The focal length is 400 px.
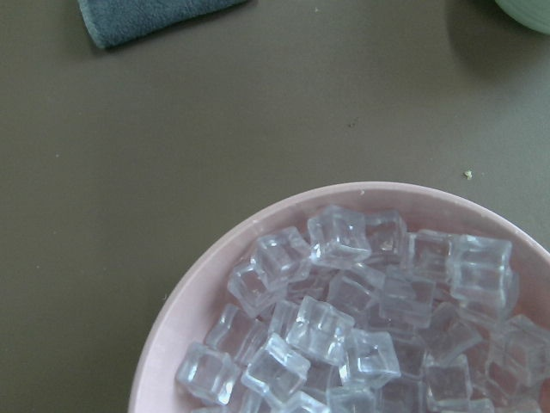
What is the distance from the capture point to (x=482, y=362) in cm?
19.4

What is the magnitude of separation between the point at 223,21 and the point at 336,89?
0.317 ft

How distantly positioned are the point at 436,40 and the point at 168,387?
281 millimetres

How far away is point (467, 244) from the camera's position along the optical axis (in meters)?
0.178

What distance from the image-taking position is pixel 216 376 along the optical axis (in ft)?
0.650

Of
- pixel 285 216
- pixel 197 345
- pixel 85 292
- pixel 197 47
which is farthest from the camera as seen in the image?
pixel 197 47

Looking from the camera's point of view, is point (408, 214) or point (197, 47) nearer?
point (408, 214)

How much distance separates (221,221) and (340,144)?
0.098 meters

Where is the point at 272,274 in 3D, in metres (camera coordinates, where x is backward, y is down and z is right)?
(-0.198, 0.035, -0.002)

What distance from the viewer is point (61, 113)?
28.3cm

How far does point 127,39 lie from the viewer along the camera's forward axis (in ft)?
0.928

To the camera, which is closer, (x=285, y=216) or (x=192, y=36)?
(x=285, y=216)

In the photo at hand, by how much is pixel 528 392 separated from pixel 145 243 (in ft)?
0.760

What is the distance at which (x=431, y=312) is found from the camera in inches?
7.62

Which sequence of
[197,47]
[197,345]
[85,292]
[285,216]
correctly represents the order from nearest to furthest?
[285,216] → [197,345] → [85,292] → [197,47]

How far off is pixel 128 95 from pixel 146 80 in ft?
0.056

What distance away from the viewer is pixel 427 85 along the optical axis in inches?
11.06

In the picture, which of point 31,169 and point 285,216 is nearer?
point 285,216

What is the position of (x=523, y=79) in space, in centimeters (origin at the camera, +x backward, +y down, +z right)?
(-28.0, -8.9, 17.5)

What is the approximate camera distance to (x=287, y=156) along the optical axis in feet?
0.905

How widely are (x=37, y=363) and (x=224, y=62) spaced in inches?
9.46

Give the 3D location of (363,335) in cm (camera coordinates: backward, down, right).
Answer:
(-20.1, 6.6, 4.4)

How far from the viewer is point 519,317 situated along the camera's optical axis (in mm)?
186
